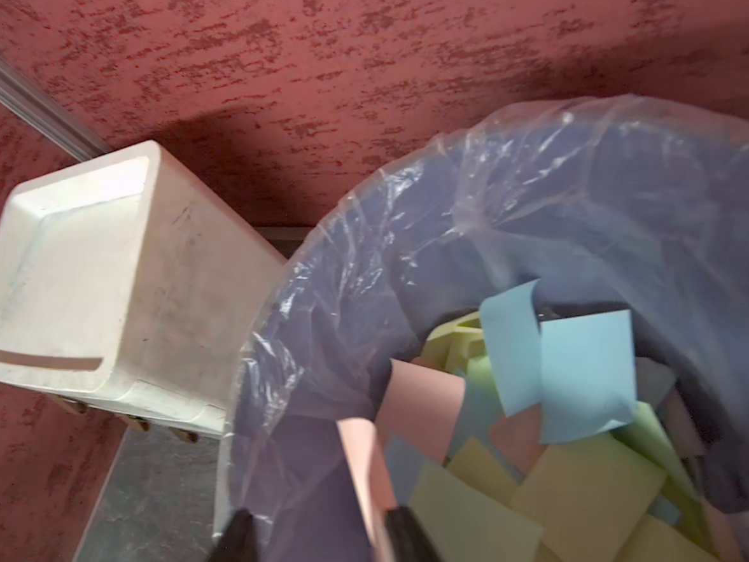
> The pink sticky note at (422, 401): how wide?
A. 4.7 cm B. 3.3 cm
A
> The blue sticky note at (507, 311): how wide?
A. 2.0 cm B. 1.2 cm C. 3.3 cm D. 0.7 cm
C
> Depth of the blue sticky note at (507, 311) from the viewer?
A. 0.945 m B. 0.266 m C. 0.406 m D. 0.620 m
B
